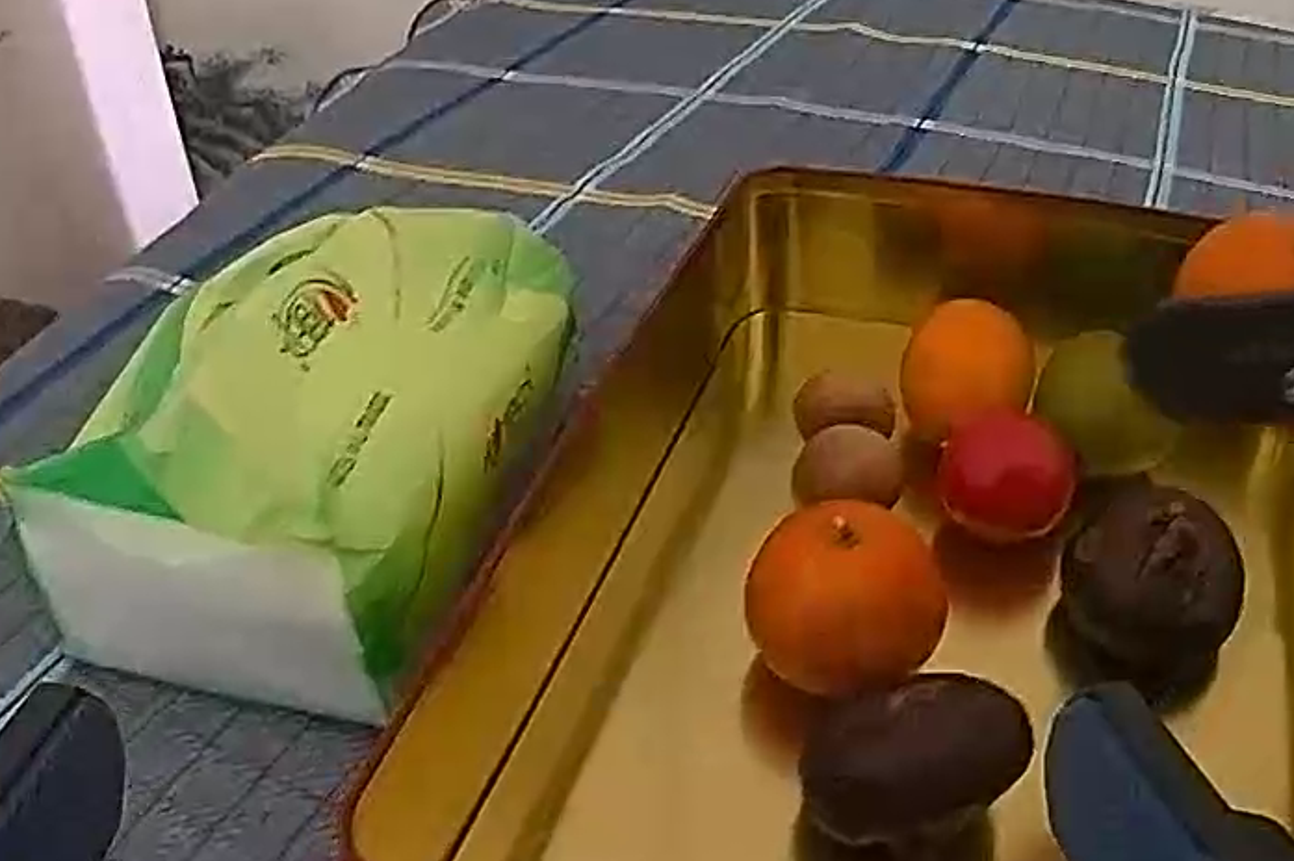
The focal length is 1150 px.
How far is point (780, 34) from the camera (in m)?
0.567
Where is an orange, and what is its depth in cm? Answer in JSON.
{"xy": [845, 585], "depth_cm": 21.1}
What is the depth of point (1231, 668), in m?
0.218
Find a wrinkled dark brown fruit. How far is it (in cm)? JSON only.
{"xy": [927, 752], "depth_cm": 18.1}
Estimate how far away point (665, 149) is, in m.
0.457
